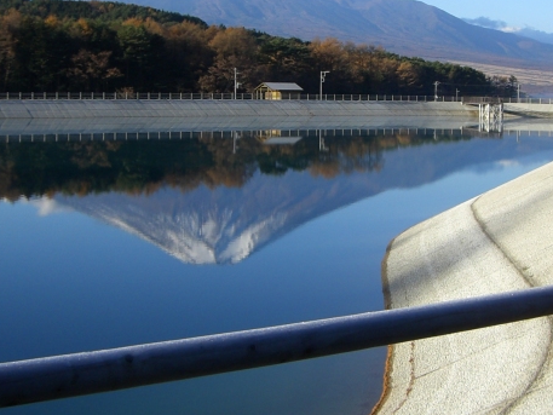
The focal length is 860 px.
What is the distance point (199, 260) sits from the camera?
59.4 feet

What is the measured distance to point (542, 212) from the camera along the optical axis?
16.8m

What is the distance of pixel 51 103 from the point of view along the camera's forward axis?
69.9 meters

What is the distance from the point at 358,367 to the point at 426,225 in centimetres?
1011

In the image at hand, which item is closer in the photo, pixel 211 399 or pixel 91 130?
pixel 211 399

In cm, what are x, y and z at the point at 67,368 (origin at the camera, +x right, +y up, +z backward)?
(-35, -27, -147)

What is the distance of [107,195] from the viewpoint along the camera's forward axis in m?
27.9

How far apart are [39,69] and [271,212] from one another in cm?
5651

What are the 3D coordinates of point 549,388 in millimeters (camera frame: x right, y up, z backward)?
(2342, -1552, -7348)

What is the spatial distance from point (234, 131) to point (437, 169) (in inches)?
1051

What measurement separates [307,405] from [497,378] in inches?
80.7

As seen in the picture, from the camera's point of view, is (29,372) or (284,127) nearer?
(29,372)

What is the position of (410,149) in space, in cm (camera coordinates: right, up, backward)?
(720, 311, -4558)

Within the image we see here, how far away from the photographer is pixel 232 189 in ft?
97.9

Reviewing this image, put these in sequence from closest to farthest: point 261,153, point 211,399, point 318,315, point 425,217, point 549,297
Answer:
point 549,297, point 211,399, point 318,315, point 425,217, point 261,153

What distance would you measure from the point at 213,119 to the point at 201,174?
39.9 metres

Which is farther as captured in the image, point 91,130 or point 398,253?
point 91,130

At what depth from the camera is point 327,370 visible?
1037 cm

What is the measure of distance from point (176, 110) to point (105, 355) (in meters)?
74.3

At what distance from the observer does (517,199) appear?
1912 cm

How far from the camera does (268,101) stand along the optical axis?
78.8 m

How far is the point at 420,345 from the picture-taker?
10799mm

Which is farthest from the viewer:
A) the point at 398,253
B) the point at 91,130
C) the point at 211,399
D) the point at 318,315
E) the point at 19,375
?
the point at 91,130
